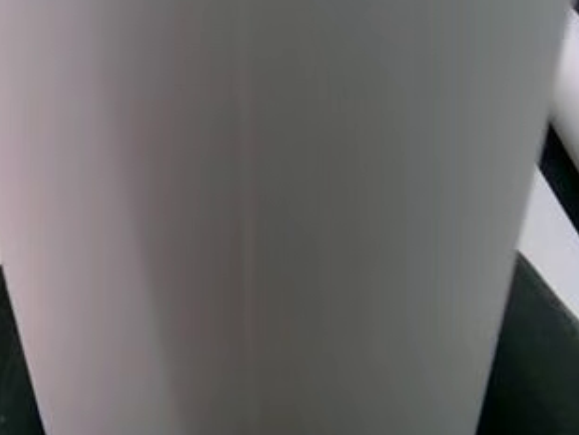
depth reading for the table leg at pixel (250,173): 5.4 cm
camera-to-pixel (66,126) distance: 5.3 cm
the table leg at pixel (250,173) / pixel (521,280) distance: 3.2 cm
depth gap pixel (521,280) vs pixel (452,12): 2.0 cm
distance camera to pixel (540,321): 6.8 cm
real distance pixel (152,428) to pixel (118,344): 0.7 cm
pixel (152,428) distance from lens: 5.5 cm
